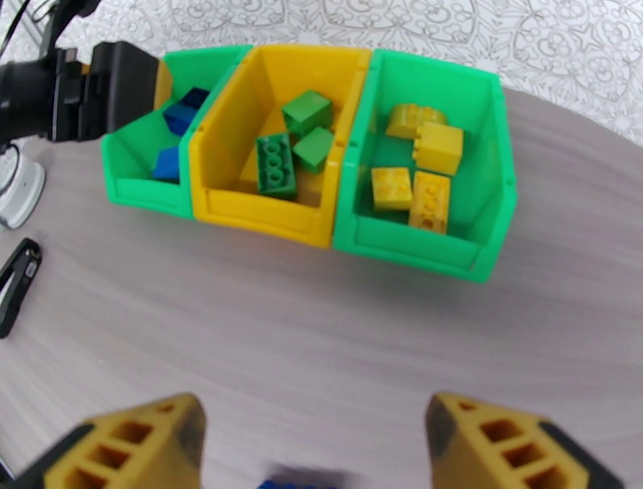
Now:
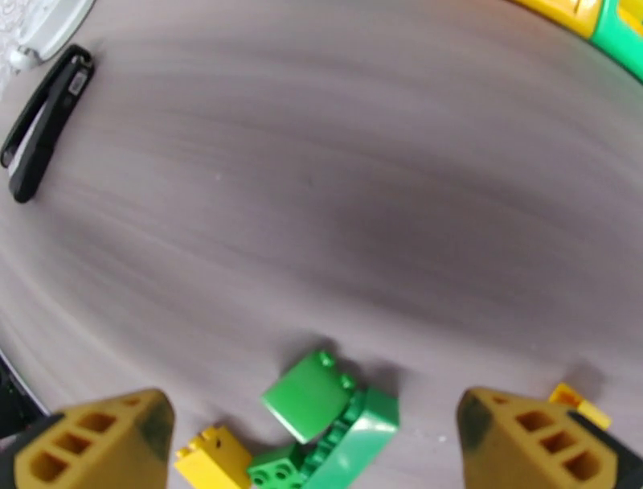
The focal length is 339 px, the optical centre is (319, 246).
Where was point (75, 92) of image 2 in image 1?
[30, 275]
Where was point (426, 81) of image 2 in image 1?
[201, 311]
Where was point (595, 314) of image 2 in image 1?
[332, 467]
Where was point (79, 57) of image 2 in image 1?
[30, 251]
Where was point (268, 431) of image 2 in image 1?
out of view
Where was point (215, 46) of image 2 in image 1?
[101, 272]
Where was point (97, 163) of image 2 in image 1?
[44, 332]
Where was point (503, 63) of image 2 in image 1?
[257, 289]
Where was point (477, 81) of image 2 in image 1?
[234, 308]
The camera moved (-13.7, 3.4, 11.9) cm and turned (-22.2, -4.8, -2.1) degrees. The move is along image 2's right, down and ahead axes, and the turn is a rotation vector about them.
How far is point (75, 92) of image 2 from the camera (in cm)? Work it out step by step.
Match in image 1: (30, 275)
Lens distortion: too large to triangulate
Depth by eye ≈ 20.5 cm
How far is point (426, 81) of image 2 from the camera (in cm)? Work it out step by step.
Match in image 1: (201, 311)
Lens distortion: too large to triangulate
Depth by eye ≈ 16.3 cm
